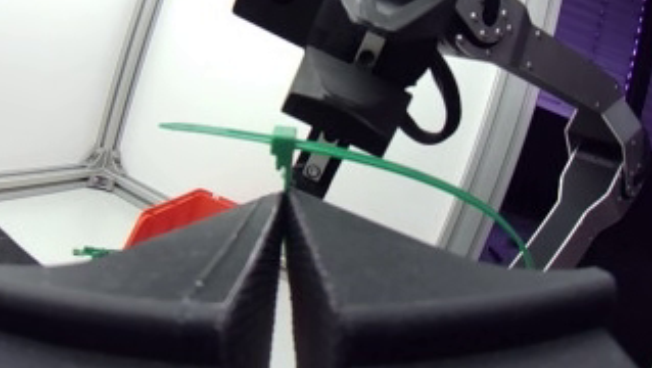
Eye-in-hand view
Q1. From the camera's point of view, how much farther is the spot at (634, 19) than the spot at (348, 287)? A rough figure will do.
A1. The spot at (634, 19) sits 2077 mm further back.

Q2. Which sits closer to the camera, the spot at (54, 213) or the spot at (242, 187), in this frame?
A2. The spot at (54, 213) is closest.

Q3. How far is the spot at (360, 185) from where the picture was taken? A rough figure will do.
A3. About 828 mm from the camera.

